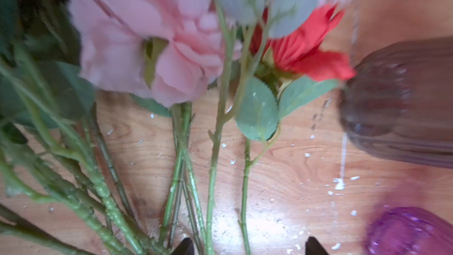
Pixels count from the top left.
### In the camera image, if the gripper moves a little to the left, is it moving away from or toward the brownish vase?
away from

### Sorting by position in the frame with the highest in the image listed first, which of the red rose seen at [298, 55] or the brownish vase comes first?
the red rose

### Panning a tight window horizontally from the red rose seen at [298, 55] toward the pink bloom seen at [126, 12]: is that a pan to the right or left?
left

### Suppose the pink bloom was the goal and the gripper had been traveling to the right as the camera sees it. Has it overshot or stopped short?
overshot

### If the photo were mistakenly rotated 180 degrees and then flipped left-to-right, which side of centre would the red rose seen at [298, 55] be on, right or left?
right

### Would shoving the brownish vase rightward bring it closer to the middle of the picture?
no

